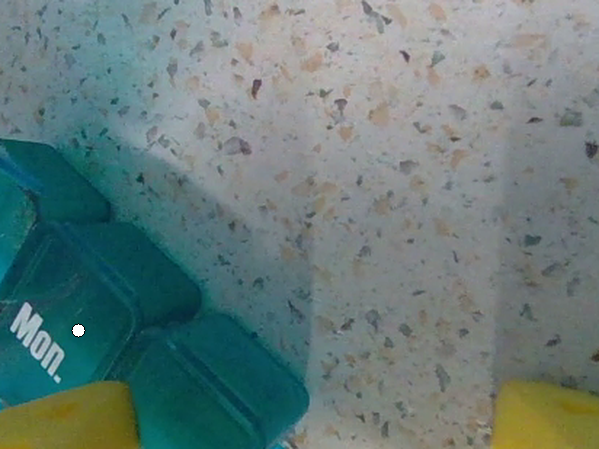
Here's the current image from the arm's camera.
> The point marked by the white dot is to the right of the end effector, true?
No.
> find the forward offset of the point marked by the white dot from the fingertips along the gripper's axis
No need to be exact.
0.01m.
